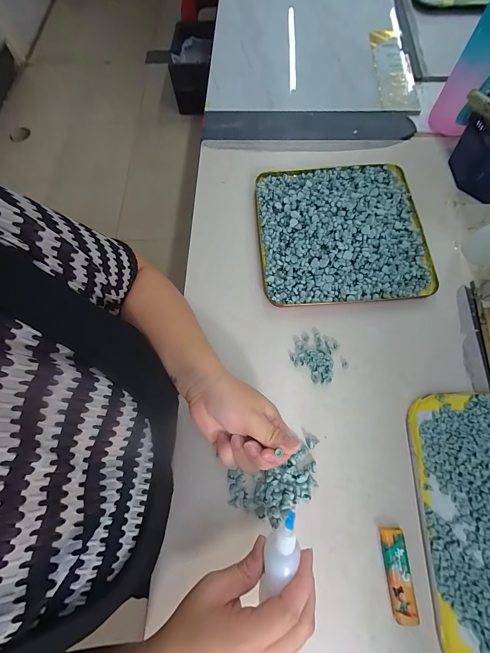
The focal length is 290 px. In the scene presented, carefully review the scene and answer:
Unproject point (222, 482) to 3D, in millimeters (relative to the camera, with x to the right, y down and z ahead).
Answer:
(-27, 183, 340)

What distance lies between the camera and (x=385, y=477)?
32.9 cm

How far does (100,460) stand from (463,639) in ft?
1.270

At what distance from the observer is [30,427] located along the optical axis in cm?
19.8

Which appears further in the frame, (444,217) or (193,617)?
(444,217)

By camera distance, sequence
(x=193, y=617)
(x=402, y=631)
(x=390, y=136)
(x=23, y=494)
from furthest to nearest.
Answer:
(x=390, y=136) > (x=402, y=631) > (x=193, y=617) > (x=23, y=494)

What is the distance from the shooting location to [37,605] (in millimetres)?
182

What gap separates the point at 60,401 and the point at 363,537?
332 mm

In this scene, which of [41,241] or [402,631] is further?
[402,631]

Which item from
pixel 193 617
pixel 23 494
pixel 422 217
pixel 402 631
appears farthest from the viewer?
pixel 422 217

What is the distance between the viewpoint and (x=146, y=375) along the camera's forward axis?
34.3 cm

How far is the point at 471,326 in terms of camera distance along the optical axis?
0.393m

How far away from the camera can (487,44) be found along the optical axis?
16.50 inches

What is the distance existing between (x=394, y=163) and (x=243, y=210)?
268 mm

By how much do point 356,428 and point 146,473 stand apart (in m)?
0.242

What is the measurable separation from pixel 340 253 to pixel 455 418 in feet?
0.802

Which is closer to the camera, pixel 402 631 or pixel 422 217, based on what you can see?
pixel 402 631

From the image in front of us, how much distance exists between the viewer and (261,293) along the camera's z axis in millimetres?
416

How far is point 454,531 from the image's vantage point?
1.011ft

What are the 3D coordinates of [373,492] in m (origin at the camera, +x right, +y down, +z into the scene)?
(0.145, 0.187, 0.326)

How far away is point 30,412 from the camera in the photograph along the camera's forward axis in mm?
201

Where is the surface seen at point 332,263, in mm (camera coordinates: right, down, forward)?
(121, -87, 399)

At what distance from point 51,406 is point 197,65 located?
223.5cm
